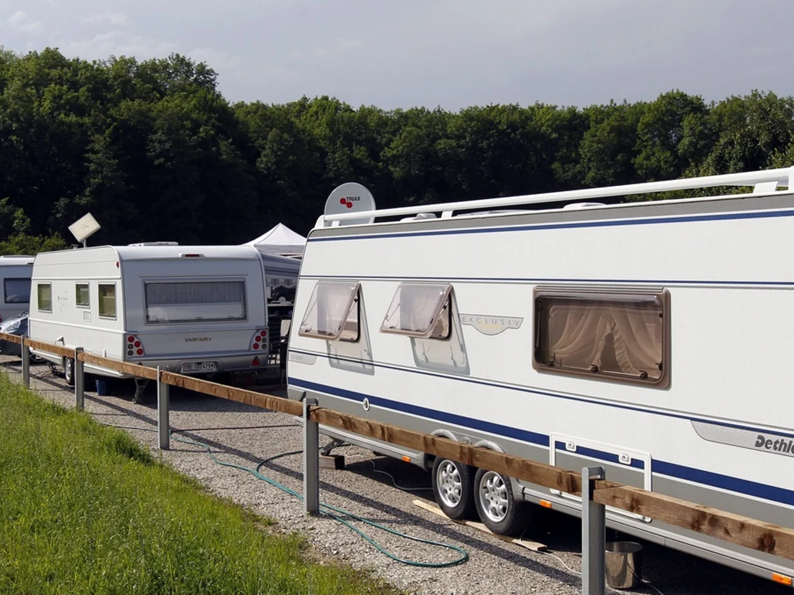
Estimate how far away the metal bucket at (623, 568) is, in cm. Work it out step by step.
Edge pixels: (623, 540), (623, 589)
Physical size ≈ 30.9 cm
Size in pixels = 589 - 540 = 49 px
Focal length ≈ 940 px
Depth = focal length × physical size / size in pixels = 940 × 30.9 / 49 = 592.8 cm
